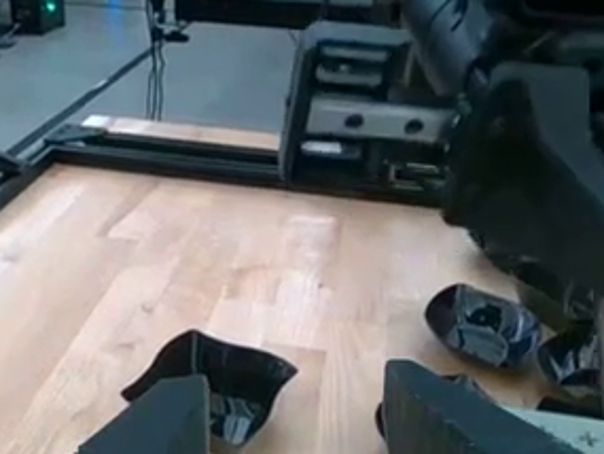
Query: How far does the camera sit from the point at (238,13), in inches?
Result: 47.3 inches
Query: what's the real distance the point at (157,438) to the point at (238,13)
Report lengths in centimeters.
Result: 119.6 centimeters
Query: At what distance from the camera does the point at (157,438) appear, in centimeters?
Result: 7.6 centimeters
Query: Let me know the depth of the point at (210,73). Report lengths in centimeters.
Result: 412.6 centimeters
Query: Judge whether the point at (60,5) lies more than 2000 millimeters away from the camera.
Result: yes
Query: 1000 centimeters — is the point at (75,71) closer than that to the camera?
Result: yes
